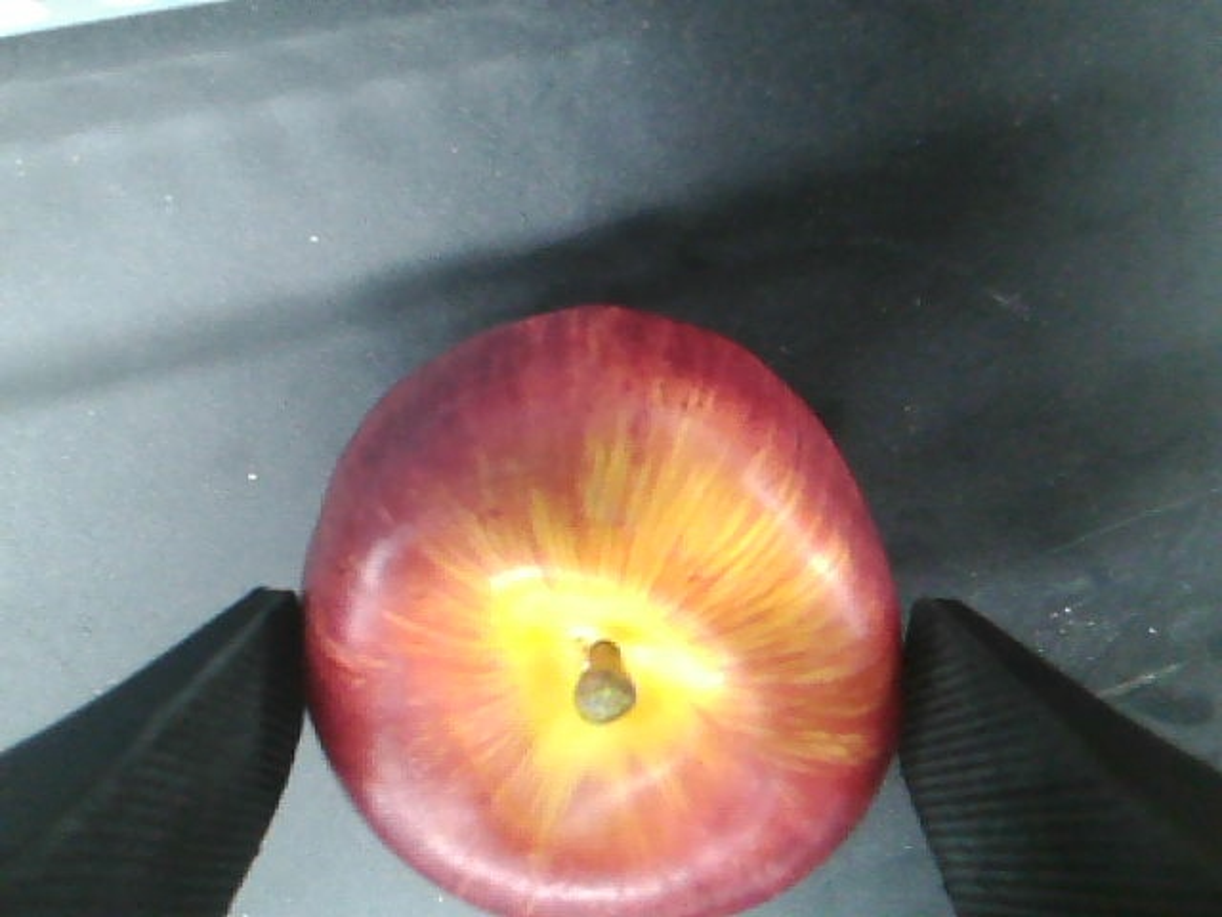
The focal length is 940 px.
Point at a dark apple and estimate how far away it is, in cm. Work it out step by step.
Location: (604, 621)
Edges: (308, 611), (896, 611)
Size in pixels = 896 - 308 = 588 px
Physical size ~ 6.9 cm
Depth = focal length * physical size / size in pixels = 940 * 6.9 / 588 = 11.0 cm
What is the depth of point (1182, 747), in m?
0.190
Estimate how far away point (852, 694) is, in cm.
10.9
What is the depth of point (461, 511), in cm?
10.1
